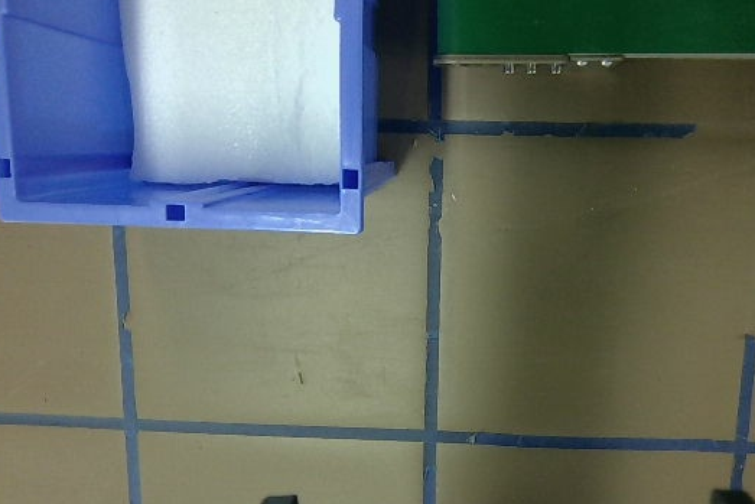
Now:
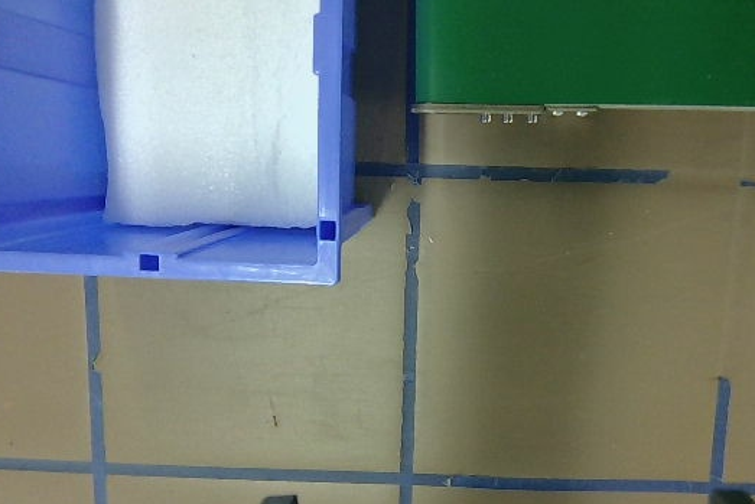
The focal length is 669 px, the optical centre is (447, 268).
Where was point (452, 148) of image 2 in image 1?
[475, 103]
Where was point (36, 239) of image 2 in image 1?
[65, 192]
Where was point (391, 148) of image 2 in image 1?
[414, 104]
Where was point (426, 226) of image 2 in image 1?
[449, 183]
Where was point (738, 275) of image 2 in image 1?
out of view
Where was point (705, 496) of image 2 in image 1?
[729, 456]
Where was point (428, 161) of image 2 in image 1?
[450, 116]
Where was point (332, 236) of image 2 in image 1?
[355, 185]
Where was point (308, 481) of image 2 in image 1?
[333, 438]
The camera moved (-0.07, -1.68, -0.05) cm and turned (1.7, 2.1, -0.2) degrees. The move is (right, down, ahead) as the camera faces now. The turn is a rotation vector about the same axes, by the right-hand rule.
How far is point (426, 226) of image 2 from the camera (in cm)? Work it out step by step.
Match in image 1: (449, 183)
Lens distortion: small
With the camera's turn undone = (449, 183) rotated by (-1.7, -2.1, 0.2) degrees = (425, 203)
Shift in y = 203 - 226 = -23 px
Pixels from centre = 203 - 268 = -65 px
Depth = (focal length · move down - pixels from centre · move ahead) / shift = (669 · (-1.68) - (-65) · (-0.05)) / (-23) = (-1123.92 - 3.25) / (-23) = -1127.17 / (-23) = 49.0 cm
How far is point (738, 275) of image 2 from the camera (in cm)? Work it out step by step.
Match in image 1: out of view, so can't triangulate
Depth by eye ≈ 49.7 cm
